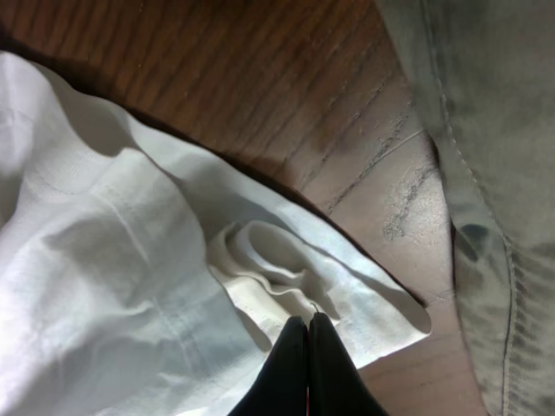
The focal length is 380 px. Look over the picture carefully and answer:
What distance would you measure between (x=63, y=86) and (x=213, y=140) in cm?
4.8

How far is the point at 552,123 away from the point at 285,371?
67 millimetres

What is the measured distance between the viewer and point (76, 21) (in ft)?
0.365

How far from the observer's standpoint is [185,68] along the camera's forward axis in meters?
0.113

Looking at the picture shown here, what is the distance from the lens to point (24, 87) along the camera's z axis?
12.0 centimetres

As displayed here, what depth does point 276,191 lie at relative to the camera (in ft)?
0.433

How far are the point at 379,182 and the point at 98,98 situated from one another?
0.307 feet

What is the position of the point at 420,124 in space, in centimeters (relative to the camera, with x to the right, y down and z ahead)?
(4.3, -2.5, 11.0)

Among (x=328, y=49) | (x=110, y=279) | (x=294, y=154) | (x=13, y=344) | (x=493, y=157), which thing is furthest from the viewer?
(x=13, y=344)

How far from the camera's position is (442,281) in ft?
0.466

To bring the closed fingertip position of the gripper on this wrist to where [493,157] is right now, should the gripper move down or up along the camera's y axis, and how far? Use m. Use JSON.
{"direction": "up", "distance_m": 0.045}

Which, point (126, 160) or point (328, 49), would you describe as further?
point (126, 160)

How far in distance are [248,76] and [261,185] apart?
0.037m

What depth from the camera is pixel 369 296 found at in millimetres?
147

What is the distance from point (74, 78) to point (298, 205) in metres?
0.082

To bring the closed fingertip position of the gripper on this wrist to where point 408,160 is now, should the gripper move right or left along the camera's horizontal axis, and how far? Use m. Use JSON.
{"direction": "right", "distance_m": 0.035}

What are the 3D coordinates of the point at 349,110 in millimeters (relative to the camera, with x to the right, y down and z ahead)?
(22, -29, 111)

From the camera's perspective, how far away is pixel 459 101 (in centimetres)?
7.5

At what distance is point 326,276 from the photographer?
0.472 ft

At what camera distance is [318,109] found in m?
0.113

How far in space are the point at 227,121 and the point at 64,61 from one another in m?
0.052

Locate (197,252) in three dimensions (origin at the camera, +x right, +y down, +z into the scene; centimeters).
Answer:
(-2.9, 1.6, 13.9)

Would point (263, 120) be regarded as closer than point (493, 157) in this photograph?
No

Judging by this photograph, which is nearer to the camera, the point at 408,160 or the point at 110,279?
the point at 408,160

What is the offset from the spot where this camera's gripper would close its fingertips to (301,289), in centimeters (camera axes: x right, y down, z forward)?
(0.2, -0.3, 4.8)

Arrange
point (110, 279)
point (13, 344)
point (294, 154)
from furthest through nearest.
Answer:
point (13, 344)
point (110, 279)
point (294, 154)

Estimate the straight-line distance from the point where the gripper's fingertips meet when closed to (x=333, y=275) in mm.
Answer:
52
